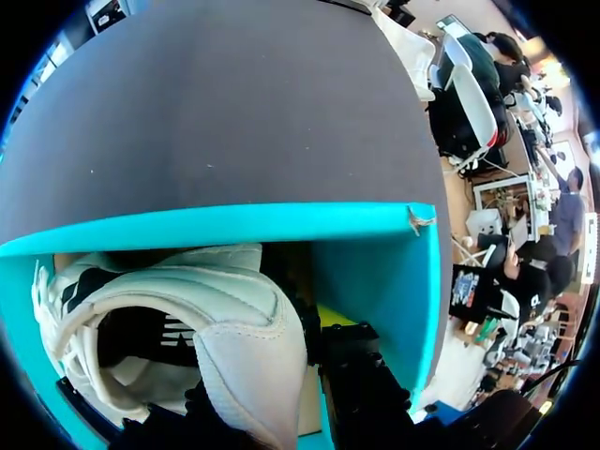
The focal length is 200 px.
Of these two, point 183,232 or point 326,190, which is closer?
point 183,232

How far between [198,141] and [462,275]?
1.35m

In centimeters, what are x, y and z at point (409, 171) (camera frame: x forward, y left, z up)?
(22.5, -14.7, 7.8)

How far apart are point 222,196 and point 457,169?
1.16 meters

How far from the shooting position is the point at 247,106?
0.18 meters

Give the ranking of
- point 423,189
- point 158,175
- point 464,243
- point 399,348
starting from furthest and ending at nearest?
1. point 464,243
2. point 423,189
3. point 158,175
4. point 399,348

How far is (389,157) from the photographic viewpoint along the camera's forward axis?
218 millimetres

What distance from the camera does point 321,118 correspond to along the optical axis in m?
0.20

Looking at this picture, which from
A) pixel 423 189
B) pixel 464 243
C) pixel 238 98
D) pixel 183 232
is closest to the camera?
pixel 183 232

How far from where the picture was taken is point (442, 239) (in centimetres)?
23.7

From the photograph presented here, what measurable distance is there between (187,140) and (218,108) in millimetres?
49

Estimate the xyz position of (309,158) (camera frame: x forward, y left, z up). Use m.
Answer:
(0.193, -0.012, 0.072)

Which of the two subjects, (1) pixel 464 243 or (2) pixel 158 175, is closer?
(2) pixel 158 175

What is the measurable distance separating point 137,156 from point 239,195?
13.1cm

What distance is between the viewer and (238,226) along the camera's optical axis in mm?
41

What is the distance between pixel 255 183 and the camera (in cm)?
18.0

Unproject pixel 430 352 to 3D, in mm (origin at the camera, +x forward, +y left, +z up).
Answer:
(51, -50, -46)

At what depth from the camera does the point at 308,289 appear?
0.18 meters

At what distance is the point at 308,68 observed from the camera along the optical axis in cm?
20.0

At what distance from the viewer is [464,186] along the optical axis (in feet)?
4.43

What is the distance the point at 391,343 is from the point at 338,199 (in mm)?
153

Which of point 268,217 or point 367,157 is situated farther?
point 367,157

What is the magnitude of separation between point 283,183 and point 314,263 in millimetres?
81
